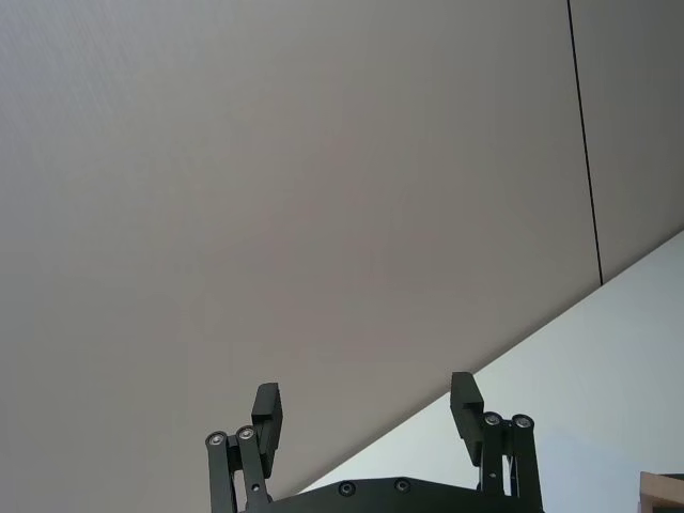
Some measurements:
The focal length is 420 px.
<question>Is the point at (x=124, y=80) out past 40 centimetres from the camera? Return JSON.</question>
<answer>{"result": false}</answer>
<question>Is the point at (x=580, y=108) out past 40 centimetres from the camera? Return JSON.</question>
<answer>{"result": true}</answer>
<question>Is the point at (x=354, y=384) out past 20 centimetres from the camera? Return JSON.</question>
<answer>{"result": true}</answer>
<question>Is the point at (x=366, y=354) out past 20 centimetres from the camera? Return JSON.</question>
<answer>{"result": true}</answer>
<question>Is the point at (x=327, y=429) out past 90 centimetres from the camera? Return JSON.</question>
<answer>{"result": false}</answer>
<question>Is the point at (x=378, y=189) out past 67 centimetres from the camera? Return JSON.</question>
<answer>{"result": false}</answer>
